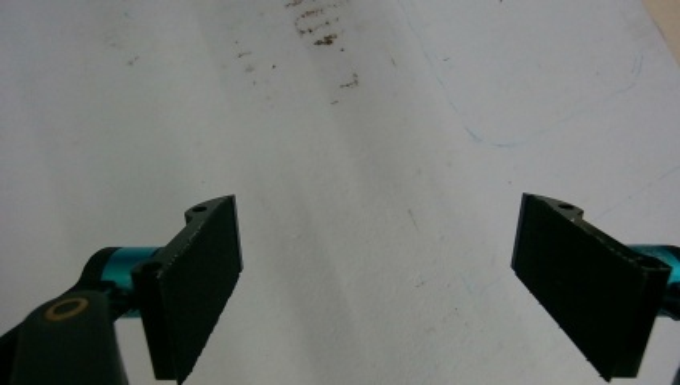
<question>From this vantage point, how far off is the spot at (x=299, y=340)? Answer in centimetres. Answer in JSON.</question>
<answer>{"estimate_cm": 19.8}</answer>
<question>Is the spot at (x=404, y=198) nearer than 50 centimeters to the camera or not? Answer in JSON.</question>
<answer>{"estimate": true}</answer>
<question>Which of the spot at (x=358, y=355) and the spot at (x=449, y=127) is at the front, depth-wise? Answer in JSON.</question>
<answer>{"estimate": "spot at (x=358, y=355)"}</answer>
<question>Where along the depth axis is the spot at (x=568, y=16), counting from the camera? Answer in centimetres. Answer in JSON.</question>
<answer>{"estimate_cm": 27.3}</answer>
